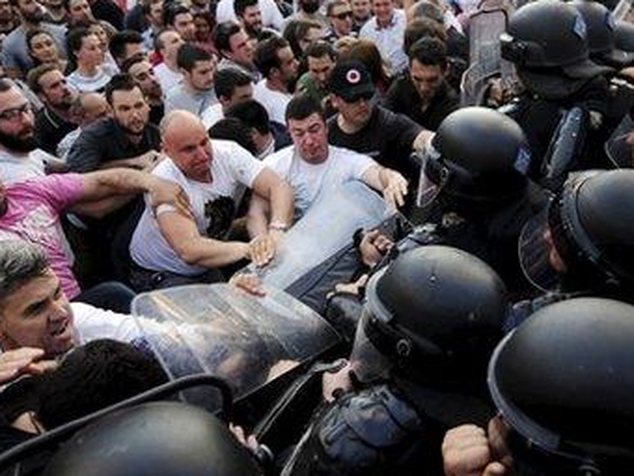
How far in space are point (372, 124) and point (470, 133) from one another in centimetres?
189

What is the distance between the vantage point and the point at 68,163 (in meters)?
4.67

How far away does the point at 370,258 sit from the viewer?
10.3ft

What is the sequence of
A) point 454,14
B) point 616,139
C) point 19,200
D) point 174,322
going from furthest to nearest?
point 454,14, point 19,200, point 616,139, point 174,322

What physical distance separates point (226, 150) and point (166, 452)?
3118 millimetres

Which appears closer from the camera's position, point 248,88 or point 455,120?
point 455,120

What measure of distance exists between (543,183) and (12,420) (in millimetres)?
2504

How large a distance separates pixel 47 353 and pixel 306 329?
996mm

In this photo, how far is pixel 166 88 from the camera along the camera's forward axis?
6.52 m

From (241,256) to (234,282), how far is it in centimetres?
77

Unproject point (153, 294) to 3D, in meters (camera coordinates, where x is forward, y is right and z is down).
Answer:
(2.64, -0.61, 0.21)

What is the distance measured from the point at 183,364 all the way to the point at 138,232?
6.46 feet

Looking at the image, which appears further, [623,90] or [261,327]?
[623,90]

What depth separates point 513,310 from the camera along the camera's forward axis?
2.18 m

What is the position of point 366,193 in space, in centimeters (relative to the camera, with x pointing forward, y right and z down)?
(368, 27, -24)

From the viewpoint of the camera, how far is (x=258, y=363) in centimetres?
251

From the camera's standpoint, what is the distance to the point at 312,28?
6973mm

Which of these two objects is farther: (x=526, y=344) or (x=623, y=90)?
(x=623, y=90)

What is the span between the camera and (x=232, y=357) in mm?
2440

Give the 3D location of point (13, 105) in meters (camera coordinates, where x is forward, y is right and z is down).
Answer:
(4.23, -1.82, -0.80)

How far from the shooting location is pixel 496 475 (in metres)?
1.53

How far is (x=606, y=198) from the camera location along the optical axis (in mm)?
1982

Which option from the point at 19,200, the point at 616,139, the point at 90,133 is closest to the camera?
the point at 616,139
